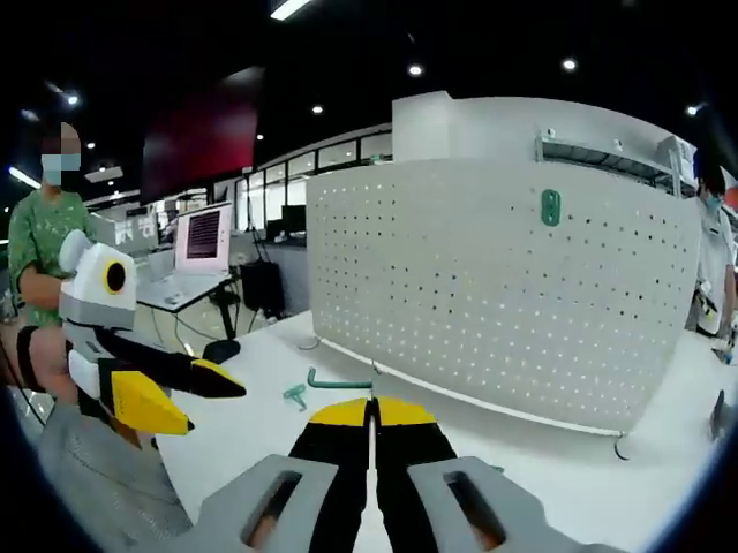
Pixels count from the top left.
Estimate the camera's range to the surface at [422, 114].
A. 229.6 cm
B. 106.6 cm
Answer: A
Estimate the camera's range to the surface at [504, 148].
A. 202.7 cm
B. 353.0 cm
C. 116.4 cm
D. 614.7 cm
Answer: A
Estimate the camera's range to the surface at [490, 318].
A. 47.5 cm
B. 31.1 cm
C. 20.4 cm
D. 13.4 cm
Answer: B
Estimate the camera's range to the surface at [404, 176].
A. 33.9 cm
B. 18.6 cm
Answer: A
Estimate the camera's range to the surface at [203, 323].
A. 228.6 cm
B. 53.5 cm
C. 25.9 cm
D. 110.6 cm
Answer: A
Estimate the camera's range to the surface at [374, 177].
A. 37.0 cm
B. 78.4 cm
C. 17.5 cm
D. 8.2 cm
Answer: A
